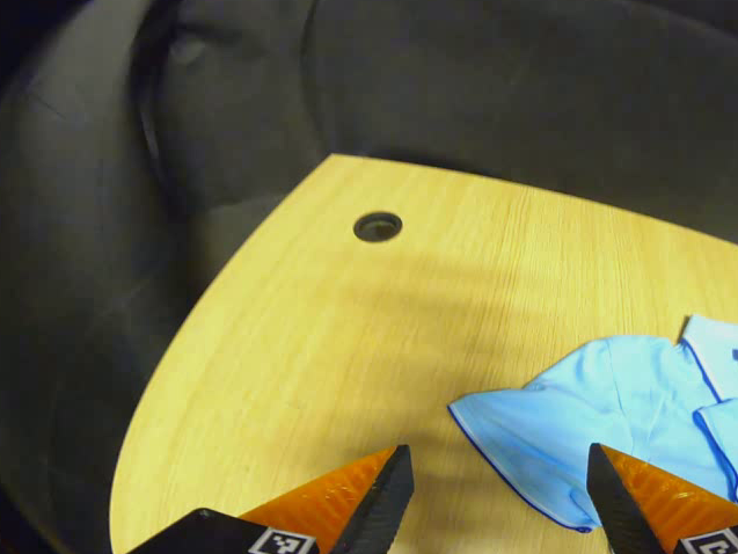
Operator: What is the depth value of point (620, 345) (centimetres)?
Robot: The depth is 26.9 cm.
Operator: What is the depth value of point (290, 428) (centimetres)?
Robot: The depth is 27.7 cm.
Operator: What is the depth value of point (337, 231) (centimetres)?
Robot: The depth is 43.5 cm.
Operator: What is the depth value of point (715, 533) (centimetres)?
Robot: The depth is 3.7 cm.
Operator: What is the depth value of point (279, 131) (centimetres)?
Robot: The depth is 50.9 cm.
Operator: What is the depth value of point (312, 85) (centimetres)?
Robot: The depth is 46.9 cm.
